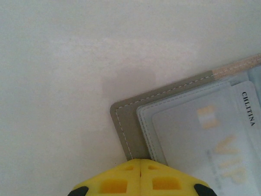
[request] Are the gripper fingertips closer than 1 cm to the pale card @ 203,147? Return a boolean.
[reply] false
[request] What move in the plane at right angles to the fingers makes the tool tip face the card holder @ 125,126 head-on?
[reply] 0.9 cm to the left; 2.0 cm up
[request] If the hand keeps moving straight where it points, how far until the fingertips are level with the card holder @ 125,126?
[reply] 0.9 cm
